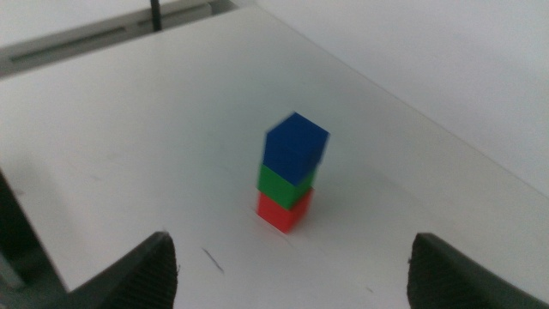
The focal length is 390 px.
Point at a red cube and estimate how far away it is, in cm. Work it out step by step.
Location: (283, 218)
Opposite edges: (258, 214), (307, 210)
Span in the image = sqrt((307 - 258)^2 + (214 - 210)^2) = 49 px
True span: about 6.4 cm
Depth = focal length * true span / span in the image = 390 * 6.4 / 49 = 50.9 cm
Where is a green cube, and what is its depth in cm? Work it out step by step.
Location: (285, 193)
Opposite edges: (257, 186), (308, 189)
Span in the image = sqrt((308 - 257)^2 + (189 - 186)^2) = 51 px
True span: about 6.2 cm
Depth = focal length * true span / span in the image = 390 * 6.2 / 51 = 47.4 cm
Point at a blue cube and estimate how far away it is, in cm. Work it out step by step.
Location: (296, 140)
Opposite edges: (276, 172), (310, 122)
Span in the image = sqrt((310 - 276)^2 + (172 - 122)^2) = 60 px
True span: about 6.8 cm
Depth = focal length * true span / span in the image = 390 * 6.8 / 60 = 44.2 cm
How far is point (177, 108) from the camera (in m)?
0.631
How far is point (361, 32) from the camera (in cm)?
74.1
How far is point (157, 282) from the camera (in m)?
0.099
